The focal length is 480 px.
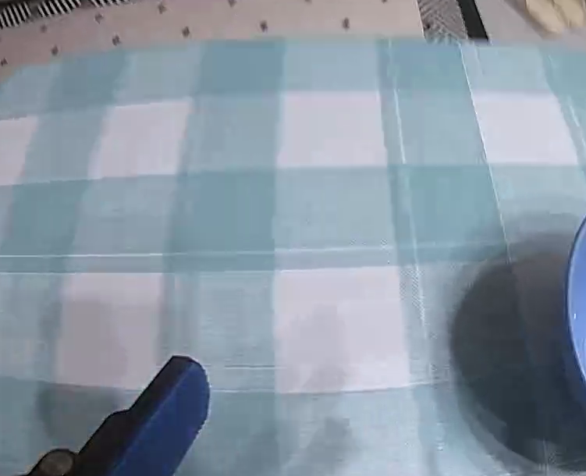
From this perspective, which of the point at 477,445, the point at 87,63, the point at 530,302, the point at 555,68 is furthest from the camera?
the point at 87,63

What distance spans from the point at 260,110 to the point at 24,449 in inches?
11.55

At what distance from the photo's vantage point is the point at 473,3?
1063 millimetres

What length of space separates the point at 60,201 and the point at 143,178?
0.071 m

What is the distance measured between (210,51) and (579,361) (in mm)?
362

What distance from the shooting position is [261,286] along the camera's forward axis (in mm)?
292

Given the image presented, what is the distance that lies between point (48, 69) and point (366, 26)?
824mm

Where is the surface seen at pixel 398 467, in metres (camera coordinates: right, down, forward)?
(0.052, 0.126, 0.236)

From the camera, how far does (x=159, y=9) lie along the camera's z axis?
1126 mm

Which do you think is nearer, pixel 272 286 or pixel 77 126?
pixel 272 286

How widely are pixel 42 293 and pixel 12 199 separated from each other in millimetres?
92

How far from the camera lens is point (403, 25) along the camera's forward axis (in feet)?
3.387

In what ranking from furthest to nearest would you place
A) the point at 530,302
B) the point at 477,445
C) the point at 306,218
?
1. the point at 306,218
2. the point at 530,302
3. the point at 477,445

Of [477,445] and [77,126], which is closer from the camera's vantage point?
[477,445]

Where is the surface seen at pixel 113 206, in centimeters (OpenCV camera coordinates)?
(-13.0, -2.1, 32.7)

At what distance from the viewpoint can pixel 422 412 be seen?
9.77 inches

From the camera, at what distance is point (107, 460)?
0.077 m

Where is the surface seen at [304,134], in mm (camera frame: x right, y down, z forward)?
(7, -74, 341)

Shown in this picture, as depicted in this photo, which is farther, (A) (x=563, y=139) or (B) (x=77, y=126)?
(B) (x=77, y=126)

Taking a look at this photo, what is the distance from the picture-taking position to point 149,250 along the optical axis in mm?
309

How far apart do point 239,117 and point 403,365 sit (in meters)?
0.213

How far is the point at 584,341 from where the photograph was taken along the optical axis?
9.22 inches

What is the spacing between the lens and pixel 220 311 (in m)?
0.286
